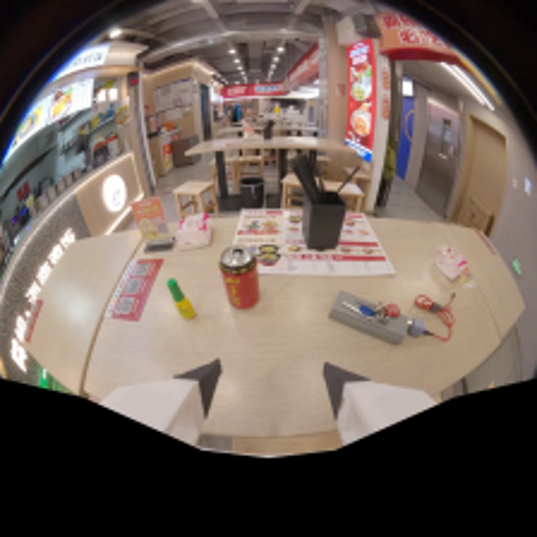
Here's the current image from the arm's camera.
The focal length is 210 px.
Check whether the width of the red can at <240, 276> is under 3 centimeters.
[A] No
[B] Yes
[A]
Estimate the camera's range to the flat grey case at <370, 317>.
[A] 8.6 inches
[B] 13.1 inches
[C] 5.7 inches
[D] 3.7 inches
[B]
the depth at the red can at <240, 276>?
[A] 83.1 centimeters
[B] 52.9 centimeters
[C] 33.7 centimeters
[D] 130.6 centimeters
[C]
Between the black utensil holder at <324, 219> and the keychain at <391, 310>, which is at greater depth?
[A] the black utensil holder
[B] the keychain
[A]
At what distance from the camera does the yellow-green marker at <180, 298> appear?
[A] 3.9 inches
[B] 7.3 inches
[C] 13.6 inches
[C]
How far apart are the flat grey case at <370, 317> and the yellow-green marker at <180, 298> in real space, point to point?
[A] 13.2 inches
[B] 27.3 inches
[A]
